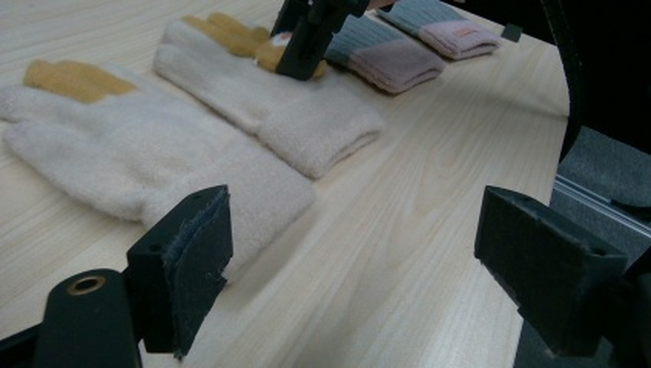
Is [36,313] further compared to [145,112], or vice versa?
[145,112]

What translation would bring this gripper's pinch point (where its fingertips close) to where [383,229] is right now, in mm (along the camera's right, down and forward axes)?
(23, 18, 74)

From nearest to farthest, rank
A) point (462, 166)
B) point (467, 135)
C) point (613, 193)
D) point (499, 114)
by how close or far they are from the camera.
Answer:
point (462, 166) < point (467, 135) < point (499, 114) < point (613, 193)

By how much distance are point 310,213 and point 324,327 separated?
61mm

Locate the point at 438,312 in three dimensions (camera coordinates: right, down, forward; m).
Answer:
(0.054, 0.062, 0.160)

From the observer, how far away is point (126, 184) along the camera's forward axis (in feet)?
0.523

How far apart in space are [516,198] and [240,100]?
183 millimetres

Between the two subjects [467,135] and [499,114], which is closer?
[467,135]

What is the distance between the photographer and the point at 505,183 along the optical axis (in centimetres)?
22.7

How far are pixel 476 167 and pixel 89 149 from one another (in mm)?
236

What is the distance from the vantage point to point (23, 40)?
249 millimetres

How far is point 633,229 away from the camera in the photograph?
1145 millimetres

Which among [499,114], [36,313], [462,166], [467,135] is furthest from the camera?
[499,114]

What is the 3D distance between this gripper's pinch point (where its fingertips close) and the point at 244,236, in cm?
6.1

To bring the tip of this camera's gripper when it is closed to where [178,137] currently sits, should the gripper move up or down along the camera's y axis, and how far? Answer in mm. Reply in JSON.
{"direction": "up", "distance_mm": 33}

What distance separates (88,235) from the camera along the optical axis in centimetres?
15.8

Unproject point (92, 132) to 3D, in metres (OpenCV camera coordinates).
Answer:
(-0.125, -0.028, 0.178)

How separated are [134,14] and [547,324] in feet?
1.200

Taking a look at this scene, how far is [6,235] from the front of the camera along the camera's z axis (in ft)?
0.499

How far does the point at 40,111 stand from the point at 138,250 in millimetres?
200

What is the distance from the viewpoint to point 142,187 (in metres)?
0.159

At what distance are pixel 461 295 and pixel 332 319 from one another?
6.8cm

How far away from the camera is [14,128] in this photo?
0.188m

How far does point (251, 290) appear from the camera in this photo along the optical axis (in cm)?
15.3

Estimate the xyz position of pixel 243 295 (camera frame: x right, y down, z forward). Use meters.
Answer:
(-0.037, 0.051, 0.152)

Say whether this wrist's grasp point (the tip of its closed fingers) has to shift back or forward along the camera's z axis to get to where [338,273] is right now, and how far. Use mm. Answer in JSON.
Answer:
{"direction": "forward", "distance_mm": 52}
